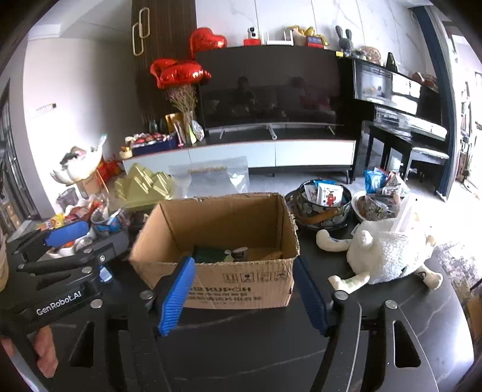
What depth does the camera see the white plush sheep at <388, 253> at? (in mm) approx. 254 mm
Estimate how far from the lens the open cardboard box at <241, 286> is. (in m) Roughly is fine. approx. 0.24 m
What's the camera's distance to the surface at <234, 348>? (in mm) approx. 238 mm
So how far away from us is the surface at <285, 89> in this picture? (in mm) approx. 1274 mm
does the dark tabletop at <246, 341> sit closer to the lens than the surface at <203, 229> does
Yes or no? yes
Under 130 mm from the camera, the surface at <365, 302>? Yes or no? no
